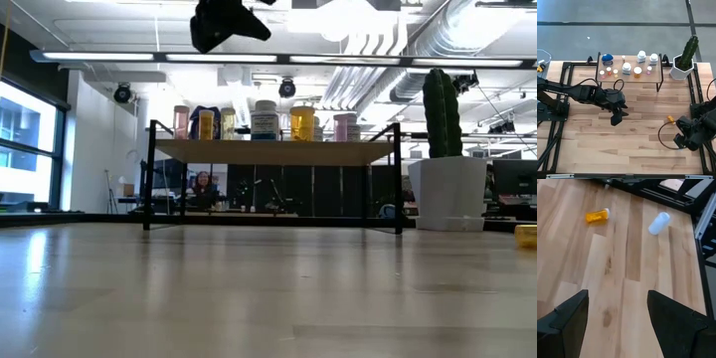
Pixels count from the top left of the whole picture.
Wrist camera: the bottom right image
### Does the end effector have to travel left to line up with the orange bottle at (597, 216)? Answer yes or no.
Yes

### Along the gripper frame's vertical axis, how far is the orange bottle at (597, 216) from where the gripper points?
Up 4.4 cm

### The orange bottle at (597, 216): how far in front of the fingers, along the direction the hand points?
34.9 cm

